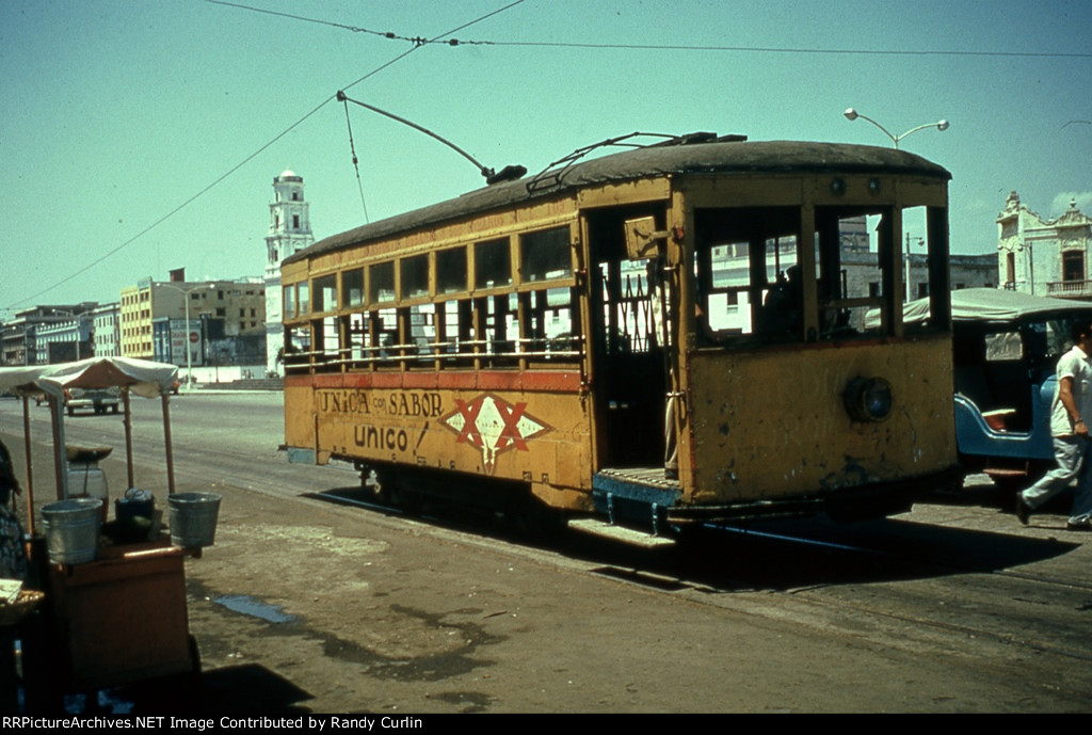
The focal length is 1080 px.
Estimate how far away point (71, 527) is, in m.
5.258
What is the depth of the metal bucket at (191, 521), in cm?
587.9
